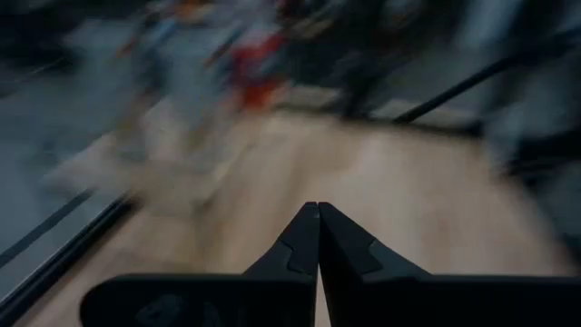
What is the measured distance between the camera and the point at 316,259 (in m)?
0.07

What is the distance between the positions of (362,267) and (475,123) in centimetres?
89.4

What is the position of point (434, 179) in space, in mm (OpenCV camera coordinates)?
(303, 28, 626)

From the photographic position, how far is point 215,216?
1.606 feet

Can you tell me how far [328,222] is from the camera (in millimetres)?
86

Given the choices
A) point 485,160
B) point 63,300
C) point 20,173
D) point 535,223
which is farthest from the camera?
point 20,173

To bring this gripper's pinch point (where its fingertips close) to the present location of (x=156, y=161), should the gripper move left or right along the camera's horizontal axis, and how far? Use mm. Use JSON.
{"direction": "left", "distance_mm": 189}

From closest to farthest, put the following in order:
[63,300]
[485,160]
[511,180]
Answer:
[63,300], [511,180], [485,160]

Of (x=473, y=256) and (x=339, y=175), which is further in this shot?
(x=339, y=175)

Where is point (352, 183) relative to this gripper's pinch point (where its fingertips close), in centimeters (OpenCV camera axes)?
(11.1, 1.7, 48.2)

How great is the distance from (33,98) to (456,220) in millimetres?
3113

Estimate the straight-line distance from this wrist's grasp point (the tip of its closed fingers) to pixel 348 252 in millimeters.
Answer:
41

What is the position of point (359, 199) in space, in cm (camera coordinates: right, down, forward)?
(12.7, 6.2, 55.3)

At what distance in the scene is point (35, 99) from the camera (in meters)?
2.35

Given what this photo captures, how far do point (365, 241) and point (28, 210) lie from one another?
1943 millimetres

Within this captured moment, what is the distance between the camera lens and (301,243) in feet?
0.24

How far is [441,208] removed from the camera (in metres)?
0.55

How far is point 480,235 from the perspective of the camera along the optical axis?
0.50 meters

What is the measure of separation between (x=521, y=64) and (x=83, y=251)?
3.136 ft

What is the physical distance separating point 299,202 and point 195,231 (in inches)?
7.24

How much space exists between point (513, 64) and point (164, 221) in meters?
0.85

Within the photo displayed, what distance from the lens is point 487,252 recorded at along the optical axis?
47.0cm

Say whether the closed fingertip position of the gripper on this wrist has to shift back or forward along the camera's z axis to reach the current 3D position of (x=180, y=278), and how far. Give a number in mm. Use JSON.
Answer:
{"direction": "back", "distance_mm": 74}

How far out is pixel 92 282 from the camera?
0.38 m

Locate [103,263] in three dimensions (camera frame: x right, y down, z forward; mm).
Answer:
(-259, 134, 399)

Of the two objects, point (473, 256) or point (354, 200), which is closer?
point (473, 256)

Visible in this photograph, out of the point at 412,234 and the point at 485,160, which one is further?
the point at 485,160
